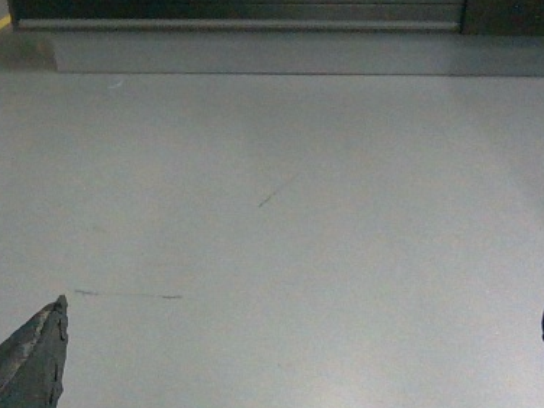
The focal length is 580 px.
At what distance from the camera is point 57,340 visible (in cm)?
9.6

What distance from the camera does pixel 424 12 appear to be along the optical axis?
160.9 cm

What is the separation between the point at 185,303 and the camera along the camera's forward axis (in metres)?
0.95

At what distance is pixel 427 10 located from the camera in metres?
1.61

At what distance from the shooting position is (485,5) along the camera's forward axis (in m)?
1.58
